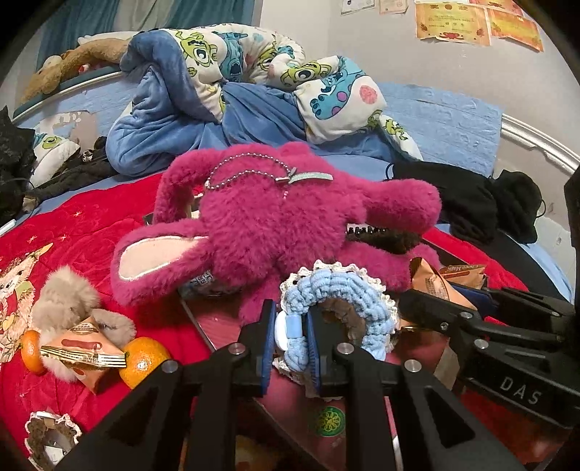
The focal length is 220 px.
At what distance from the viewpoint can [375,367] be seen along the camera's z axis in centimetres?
6.6

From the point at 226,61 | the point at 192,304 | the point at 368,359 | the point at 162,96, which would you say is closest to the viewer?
the point at 368,359

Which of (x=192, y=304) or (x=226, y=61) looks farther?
(x=226, y=61)

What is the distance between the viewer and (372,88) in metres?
0.64

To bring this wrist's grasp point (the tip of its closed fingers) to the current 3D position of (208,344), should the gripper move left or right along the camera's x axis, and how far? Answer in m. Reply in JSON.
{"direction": "left", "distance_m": 0.042}

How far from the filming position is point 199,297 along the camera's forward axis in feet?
0.54

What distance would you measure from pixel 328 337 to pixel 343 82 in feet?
2.83

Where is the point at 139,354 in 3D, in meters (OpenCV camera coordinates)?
(-0.088, 0.063, 0.097)

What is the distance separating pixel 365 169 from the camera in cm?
59.0

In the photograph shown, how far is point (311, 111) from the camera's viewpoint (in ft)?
2.22

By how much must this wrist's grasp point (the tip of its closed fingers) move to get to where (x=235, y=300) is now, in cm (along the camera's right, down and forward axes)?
(-4.3, 0.7, 3.6)

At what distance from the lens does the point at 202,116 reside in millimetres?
584

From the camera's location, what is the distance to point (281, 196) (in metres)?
0.11

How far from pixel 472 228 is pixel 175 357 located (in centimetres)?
43.5

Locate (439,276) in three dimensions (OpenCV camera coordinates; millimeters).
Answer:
(95, 19, 118)

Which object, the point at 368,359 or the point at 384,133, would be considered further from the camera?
the point at 384,133

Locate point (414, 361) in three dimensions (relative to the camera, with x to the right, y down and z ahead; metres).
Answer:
(0.047, 0.043, 0.066)

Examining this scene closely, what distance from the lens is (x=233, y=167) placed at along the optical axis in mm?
110

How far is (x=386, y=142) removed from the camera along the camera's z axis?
0.78 metres

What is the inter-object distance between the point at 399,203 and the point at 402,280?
0.05m

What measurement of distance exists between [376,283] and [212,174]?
103 millimetres

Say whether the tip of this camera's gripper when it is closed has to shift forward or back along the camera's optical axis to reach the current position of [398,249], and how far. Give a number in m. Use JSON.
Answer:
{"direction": "forward", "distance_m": 0.047}

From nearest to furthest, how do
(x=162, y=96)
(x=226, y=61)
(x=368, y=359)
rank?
(x=368, y=359) → (x=162, y=96) → (x=226, y=61)

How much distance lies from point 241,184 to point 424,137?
37.52 inches

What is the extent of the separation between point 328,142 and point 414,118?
42.8 centimetres

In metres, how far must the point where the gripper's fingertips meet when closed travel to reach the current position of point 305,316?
0.02
